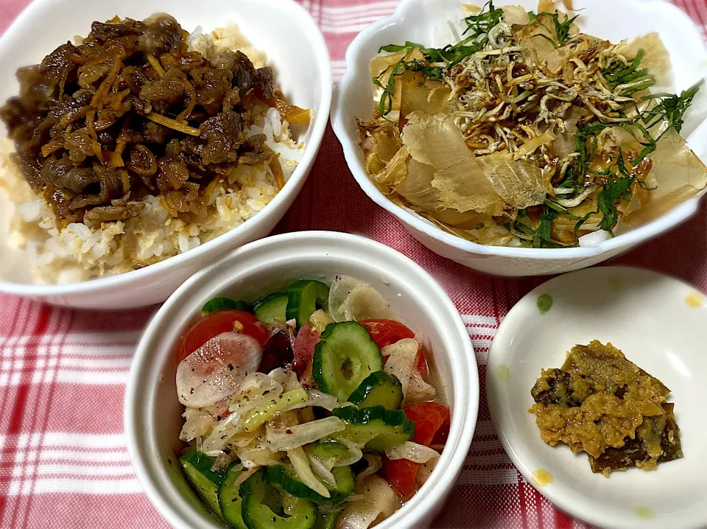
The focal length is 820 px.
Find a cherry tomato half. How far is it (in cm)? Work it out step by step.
Pixel: (220, 327)
Endpoints: (182, 339), (261, 321)
Size in the image = sqrt((261 - 182)^2 + (339 - 321)^2) = 81 px
Real size: about 3.0 cm
Distance = focal length * real size / size in the image = 820 * 3.0 / 81 = 30.4 cm
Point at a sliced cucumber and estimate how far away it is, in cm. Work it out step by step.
Pixel: (305, 491)
Endpoints: (266, 478), (353, 488)
Size in the image = sqrt((353 - 266)^2 + (488 - 478)^2) = 88 px
Real size: about 2.8 cm
Distance = focal length * real size / size in the image = 820 * 2.8 / 88 = 26.1 cm
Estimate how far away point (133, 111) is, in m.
0.334
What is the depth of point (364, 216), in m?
0.384
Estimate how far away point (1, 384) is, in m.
0.353
